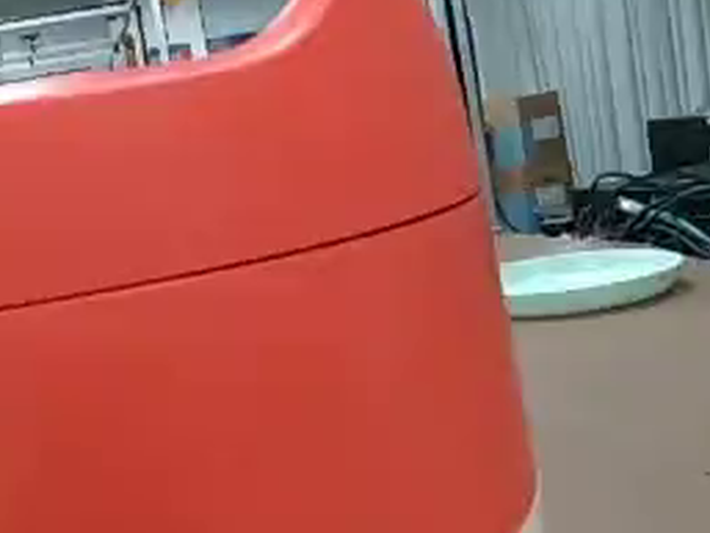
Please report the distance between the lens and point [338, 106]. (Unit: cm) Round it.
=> 17 centimeters.
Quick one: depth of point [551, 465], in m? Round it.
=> 0.51 meters.
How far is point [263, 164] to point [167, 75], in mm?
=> 19 millimeters.
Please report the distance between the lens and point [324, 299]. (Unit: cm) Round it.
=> 16 centimeters.
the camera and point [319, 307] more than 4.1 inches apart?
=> Yes.
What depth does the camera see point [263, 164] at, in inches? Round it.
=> 6 inches.
